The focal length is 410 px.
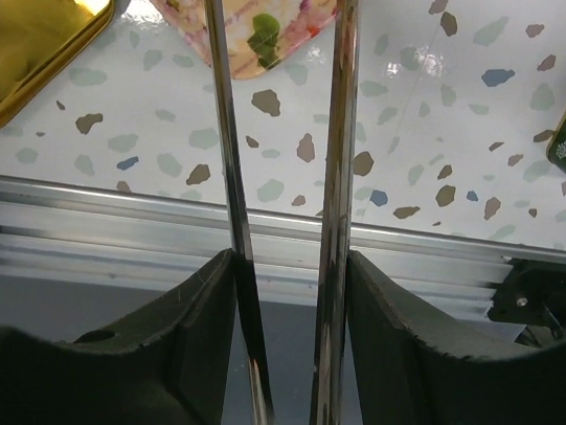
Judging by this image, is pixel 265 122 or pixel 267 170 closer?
pixel 265 122

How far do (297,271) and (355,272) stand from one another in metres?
0.211

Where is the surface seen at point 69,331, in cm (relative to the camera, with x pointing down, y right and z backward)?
(10.4, -18.7, -36.4)

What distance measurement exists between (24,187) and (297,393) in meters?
0.327

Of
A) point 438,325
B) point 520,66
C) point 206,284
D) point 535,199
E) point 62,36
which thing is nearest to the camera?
point 438,325

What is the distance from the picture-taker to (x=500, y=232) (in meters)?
0.321

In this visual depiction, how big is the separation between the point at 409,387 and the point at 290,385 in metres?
0.395

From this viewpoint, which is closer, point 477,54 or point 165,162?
point 477,54

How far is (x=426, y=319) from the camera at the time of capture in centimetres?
8.4

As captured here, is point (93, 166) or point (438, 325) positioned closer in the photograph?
point (438, 325)

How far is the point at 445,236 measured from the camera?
32.0cm

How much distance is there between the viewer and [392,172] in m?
0.283

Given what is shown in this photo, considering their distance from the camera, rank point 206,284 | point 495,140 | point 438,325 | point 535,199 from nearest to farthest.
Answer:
1. point 438,325
2. point 206,284
3. point 495,140
4. point 535,199

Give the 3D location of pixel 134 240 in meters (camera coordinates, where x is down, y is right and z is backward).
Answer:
(0.020, -0.109, -0.307)

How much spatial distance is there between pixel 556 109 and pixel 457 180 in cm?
7.5

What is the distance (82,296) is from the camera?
1.108 feet

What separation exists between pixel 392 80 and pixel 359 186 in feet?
0.254

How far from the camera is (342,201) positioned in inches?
5.34

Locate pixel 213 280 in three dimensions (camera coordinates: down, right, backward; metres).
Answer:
(0.018, -0.019, -0.112)

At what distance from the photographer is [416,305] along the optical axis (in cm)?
9.4

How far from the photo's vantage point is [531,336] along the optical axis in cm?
38.6

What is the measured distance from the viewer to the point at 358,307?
0.117 meters

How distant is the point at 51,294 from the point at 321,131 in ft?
0.827
